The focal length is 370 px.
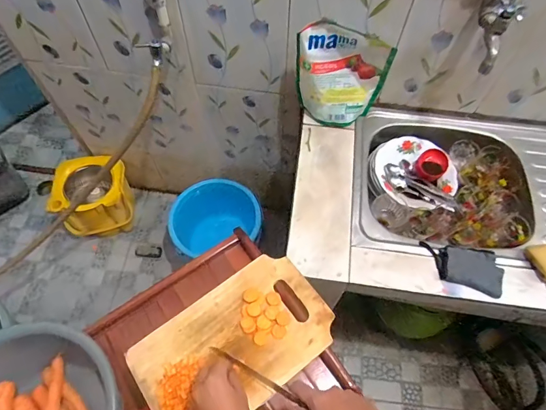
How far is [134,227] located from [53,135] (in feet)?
2.33

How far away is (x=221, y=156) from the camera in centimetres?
131.2

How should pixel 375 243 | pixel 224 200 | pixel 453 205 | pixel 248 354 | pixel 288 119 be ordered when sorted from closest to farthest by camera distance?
pixel 248 354 → pixel 375 243 → pixel 453 205 → pixel 288 119 → pixel 224 200

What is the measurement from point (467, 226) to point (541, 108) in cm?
37.4

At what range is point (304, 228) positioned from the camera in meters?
0.80

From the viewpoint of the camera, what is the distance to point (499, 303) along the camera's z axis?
74.0cm

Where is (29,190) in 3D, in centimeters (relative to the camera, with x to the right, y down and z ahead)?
(-105.8, -6.4, 161.0)

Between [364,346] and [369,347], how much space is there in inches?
0.77

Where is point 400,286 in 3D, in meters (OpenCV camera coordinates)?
(0.260, 0.166, 0.759)

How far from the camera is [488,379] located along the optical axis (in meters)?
1.29

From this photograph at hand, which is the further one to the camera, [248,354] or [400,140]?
[400,140]

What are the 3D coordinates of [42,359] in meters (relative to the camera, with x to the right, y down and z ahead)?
(-0.443, 0.296, 0.712)

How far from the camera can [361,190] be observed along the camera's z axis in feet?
2.79

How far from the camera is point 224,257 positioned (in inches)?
33.98

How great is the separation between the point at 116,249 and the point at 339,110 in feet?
3.49

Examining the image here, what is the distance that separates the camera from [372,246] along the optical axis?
79.1 cm

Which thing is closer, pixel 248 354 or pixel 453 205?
pixel 248 354

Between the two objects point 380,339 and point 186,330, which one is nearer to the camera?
point 186,330

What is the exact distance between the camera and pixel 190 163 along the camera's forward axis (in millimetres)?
1404

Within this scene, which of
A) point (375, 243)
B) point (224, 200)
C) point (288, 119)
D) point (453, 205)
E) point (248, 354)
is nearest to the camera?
point (248, 354)

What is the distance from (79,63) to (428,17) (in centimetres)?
88.4

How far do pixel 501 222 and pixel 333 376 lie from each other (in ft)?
1.72

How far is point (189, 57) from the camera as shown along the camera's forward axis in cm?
93.2
